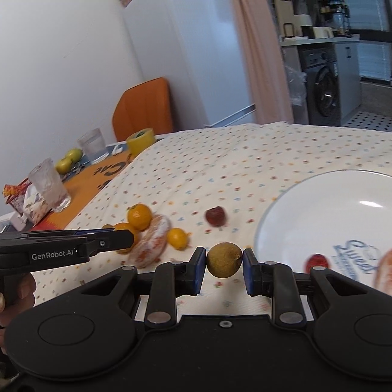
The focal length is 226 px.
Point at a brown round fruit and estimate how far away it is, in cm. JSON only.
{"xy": [224, 256], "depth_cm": 13.0}
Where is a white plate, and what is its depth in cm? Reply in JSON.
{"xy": [355, 193], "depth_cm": 23.3}
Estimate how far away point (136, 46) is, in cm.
103.6
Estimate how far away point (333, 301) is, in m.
0.061
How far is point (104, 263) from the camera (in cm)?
27.8
